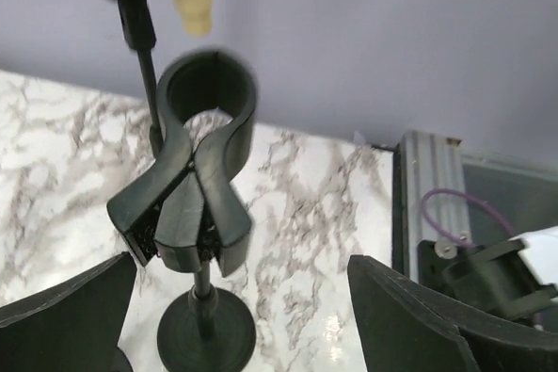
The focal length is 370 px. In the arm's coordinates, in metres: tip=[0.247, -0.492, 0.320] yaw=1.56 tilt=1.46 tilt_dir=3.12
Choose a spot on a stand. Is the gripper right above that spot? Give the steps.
Stand: at (205, 336)
Going straight down, the gripper lands at: (243, 265)
Error right in the picture ≈ -0.029 m
Error up in the picture ≈ 0.048 m (as if seen from straight overhead; perspective puts the point's pixel below the landing spot)
Picture right, in the arm's axes = (cos(yaw), sin(yaw)) = (cos(1.56), sin(1.56)) = (0.011, 1.000)
Picture up, in the arm's axes = (-sin(yaw), cos(yaw)) = (-1.000, 0.011)
Move = error right * picture right + error up * picture up = -0.029 * (0.011, 1.000) + 0.048 * (-1.000, 0.011) = (-0.048, -0.028) m
Target = tip + move = (0.247, -0.492) + (-0.048, -0.028) = (0.199, -0.520) m
Length of the move = sqrt((-0.048)^2 + (-0.028)^2) = 0.056 m
Lined up (within 0.02 m)? 0.056 >= 0.02, so no
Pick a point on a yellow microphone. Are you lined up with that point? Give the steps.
Yellow microphone: at (193, 3)
Going straight down, the gripper lands at: (243, 265)
Error right in the picture ≈ -0.043 m
Error up in the picture ≈ 0.225 m
Picture right, in the arm's axes = (cos(yaw), sin(yaw)) = (cos(1.56), sin(1.56)) = (0.011, 1.000)
Picture up, in the arm's axes = (-sin(yaw), cos(yaw)) = (-1.000, 0.011)
Move = error right * picture right + error up * picture up = -0.043 * (0.011, 1.000) + 0.225 * (-1.000, 0.011) = (-0.225, -0.041) m
Target = tip + move = (0.247, -0.492) + (-0.225, -0.041) = (0.022, -0.533) m
Length of the move = sqrt((-0.225)^2 + (-0.041)^2) = 0.229 m
Lined up (within 0.02 m)? 0.229 >= 0.02, so no
